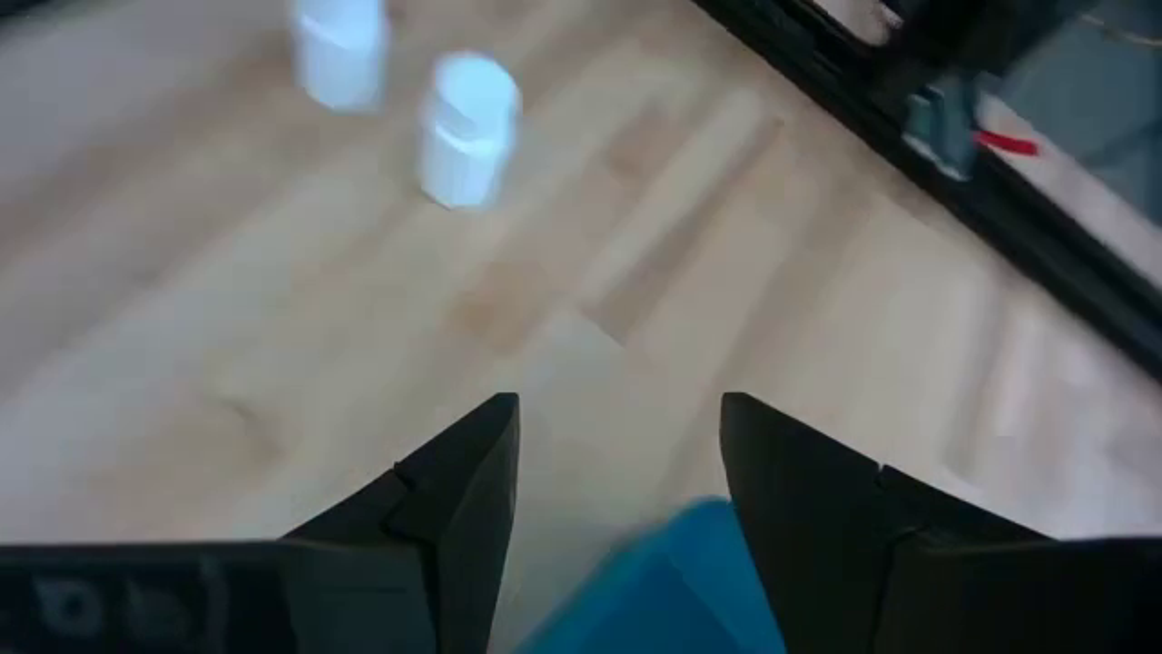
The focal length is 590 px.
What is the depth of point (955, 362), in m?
0.396
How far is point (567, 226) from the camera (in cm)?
33.5
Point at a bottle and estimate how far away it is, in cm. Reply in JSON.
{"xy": [469, 118], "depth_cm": 25.8}
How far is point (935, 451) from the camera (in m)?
0.359
